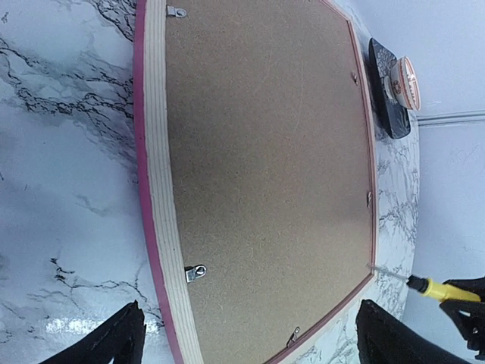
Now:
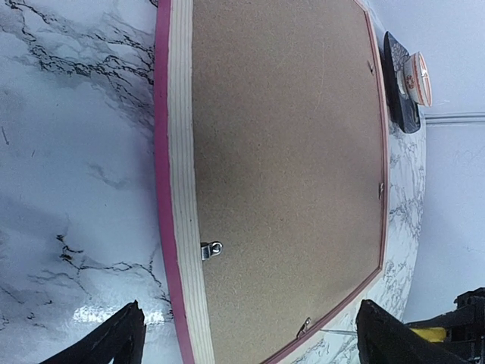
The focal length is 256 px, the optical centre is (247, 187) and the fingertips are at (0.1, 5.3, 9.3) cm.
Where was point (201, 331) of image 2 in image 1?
[190, 345]
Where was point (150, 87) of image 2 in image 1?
[127, 120]
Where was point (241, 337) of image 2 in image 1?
[230, 349]
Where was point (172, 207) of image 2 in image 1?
[156, 237]
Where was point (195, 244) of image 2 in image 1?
[179, 270]
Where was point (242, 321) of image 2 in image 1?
[230, 334]
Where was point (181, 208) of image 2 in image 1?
[164, 239]
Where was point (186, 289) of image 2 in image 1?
[173, 308]
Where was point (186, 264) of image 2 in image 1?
[172, 287]
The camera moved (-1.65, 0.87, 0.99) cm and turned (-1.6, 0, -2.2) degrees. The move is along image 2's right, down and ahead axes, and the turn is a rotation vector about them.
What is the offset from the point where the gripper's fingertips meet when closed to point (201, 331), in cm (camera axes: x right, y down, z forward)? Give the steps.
Same point in image 1: (190, 345)
Lens distortion: too large to triangulate
Estimated depth ≈ 13.4 cm
Right of the camera ≈ -2.7 cm
Down from the camera ≈ 8.5 cm
Offset = (right, down, depth) − fingertips = (-2.7, 8.5, 13.4) − (0.1, 5.3, 9.3) = (-2.8, 3.2, 4.1) cm
Would the fingertips close on that exact spot? no
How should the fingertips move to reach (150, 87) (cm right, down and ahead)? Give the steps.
Same point in image 1: (127, 120)
Lens distortion: too large to triangulate
Estimated depth ≈ 12.8 cm
Right of the camera ≈ -5.4 cm
Down from the camera ≈ -5.5 cm
Offset = (right, down, depth) − fingertips = (-5.4, -5.5, 12.8) − (0.1, 5.3, 9.3) = (-5.5, -10.8, 3.5) cm
Would the fingertips close on that exact spot? no
